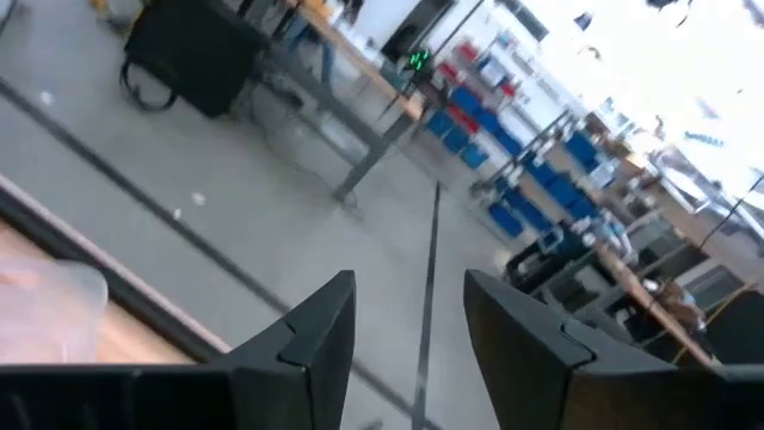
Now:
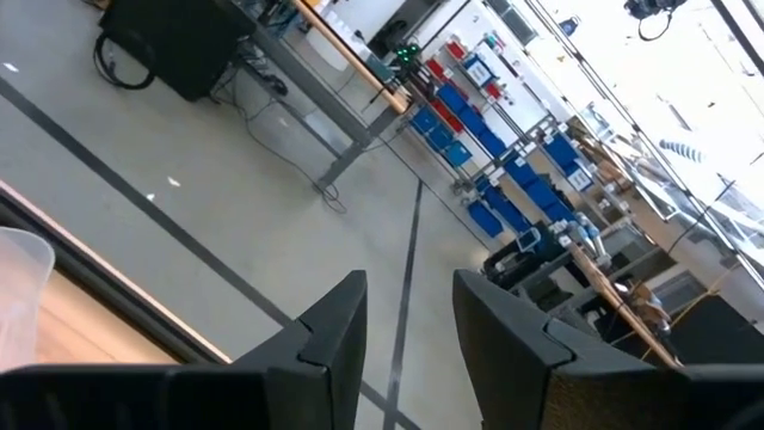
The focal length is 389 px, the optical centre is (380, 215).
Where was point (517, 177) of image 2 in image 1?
[537, 176]
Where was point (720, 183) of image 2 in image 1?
[753, 175]
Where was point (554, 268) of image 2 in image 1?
[579, 267]
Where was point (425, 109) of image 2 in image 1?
[440, 112]
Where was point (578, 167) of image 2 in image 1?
[599, 163]
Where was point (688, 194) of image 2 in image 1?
[718, 185]
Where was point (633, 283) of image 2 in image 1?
[663, 280]
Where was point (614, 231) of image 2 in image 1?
[640, 226]
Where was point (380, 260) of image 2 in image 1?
[400, 265]
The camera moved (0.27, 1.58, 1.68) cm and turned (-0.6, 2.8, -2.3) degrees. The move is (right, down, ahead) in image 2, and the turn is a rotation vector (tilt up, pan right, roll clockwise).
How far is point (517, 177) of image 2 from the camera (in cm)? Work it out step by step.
Match in image 1: (537, 176)
Lens distortion: small
With the camera's turn undone = (537, 176) rotated by (0.6, -2.8, 2.3) degrees = (517, 178)
Disparity in y = 178 − 177 = 1 px, too small to triangulate
Depth by eye ≈ 448.5 cm
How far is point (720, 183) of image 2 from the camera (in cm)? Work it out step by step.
Match in image 1: (753, 175)
Lens distortion: small
With the camera's turn undone = (753, 175) rotated by (0.6, -2.8, 2.3) degrees = (720, 187)
Disparity in y = 187 − 183 = 4 px, too small to triangulate
Depth by eye ≈ 425.5 cm
